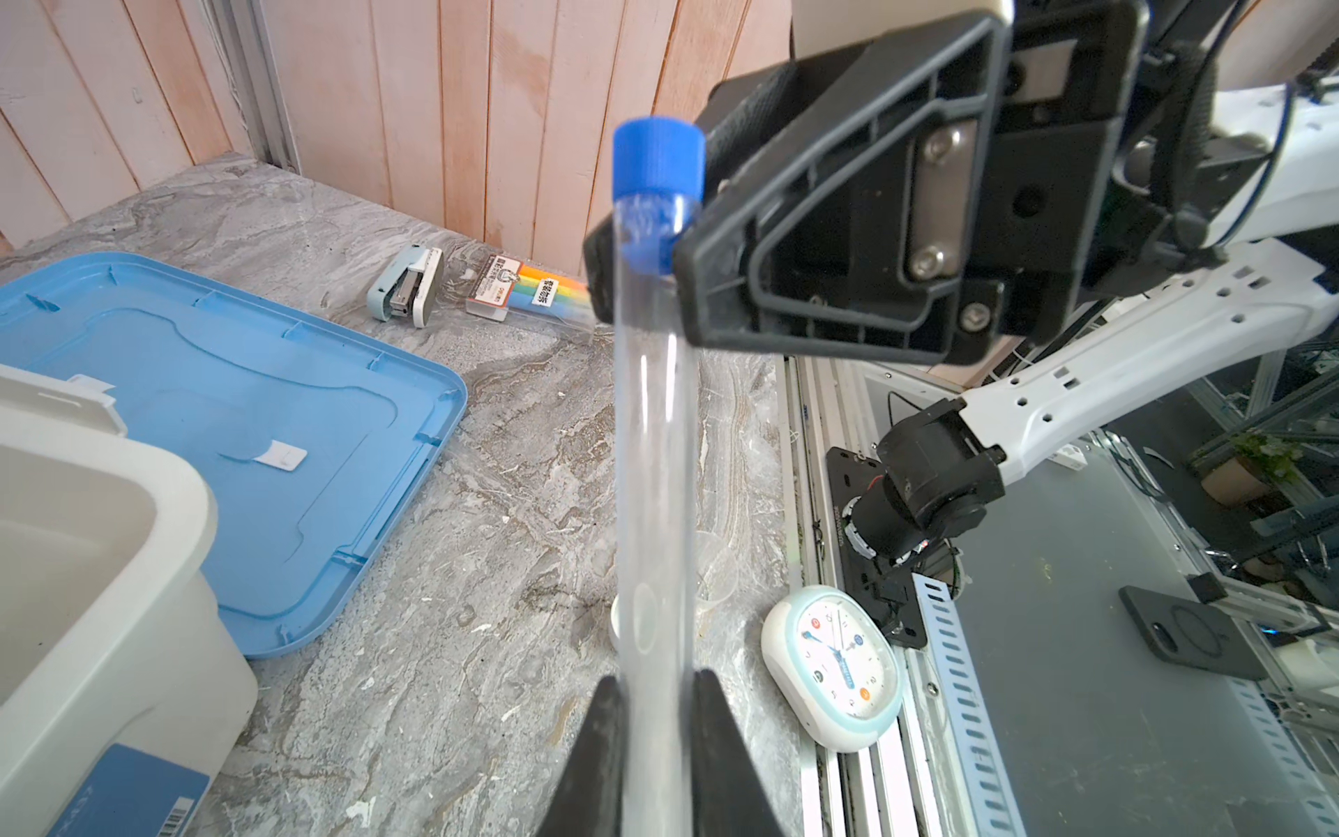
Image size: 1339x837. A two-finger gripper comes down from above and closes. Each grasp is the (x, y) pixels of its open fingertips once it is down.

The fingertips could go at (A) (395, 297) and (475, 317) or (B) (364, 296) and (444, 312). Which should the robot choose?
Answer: B

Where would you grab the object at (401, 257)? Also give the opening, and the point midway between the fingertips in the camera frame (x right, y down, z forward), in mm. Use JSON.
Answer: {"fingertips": [[361, 289], [455, 306]], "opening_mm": 88, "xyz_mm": [-253, -128, 482]}

